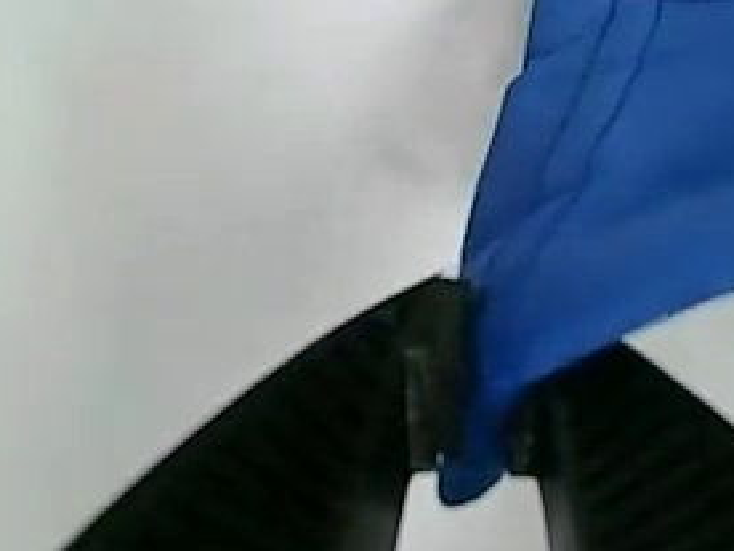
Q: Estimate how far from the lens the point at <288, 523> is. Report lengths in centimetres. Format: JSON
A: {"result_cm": 10.0}
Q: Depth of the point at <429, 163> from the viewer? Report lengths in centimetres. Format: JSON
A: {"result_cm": 24.3}
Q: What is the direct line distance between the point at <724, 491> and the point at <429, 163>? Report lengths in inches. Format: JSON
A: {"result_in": 5.8}
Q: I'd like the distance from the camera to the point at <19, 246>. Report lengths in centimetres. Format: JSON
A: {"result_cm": 30.0}
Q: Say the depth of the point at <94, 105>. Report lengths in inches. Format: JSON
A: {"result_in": 11.2}
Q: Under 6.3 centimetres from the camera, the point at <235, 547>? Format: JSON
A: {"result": false}
